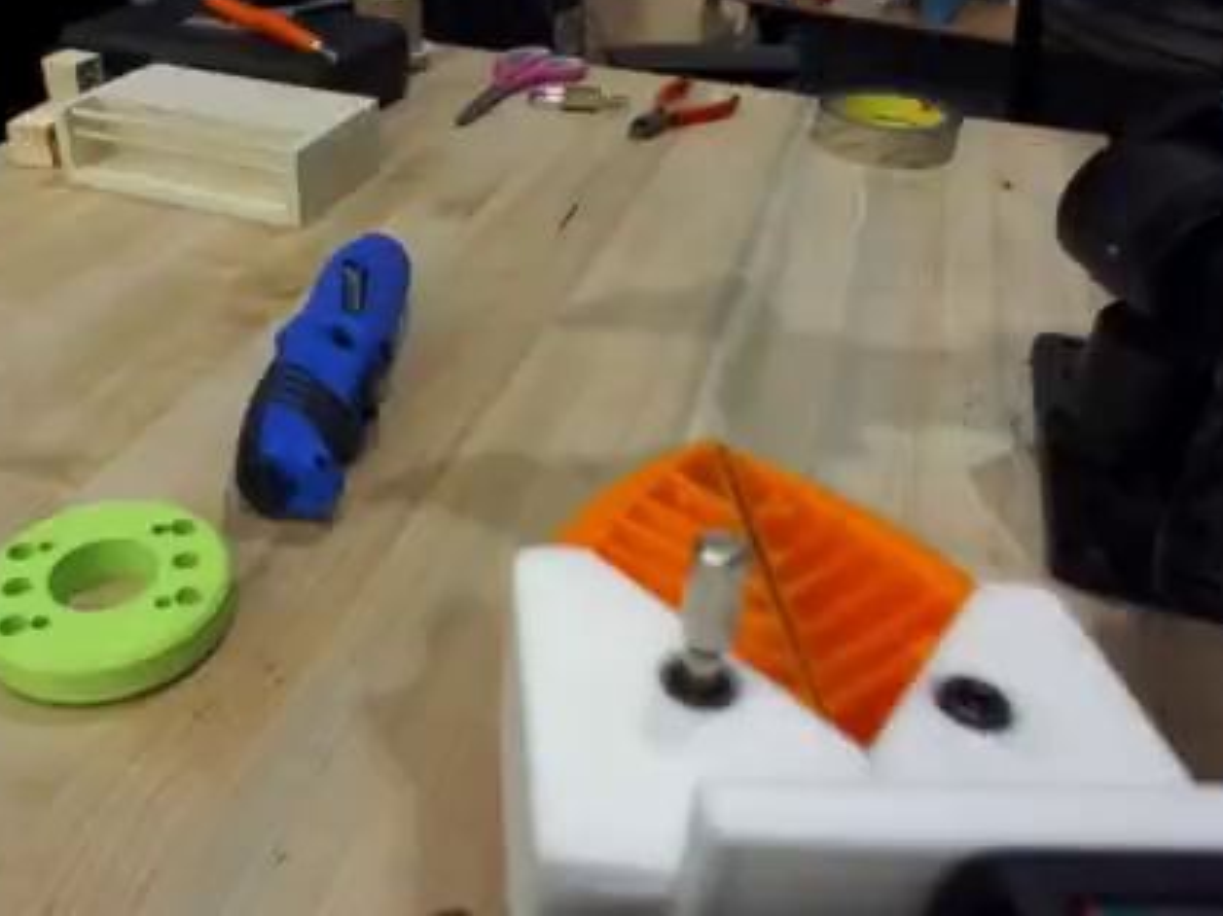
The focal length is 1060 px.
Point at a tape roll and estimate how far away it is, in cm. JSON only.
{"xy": [891, 129], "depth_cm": 77.4}
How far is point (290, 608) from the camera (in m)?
0.39
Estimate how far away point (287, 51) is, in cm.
78.9
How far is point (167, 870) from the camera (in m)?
0.30
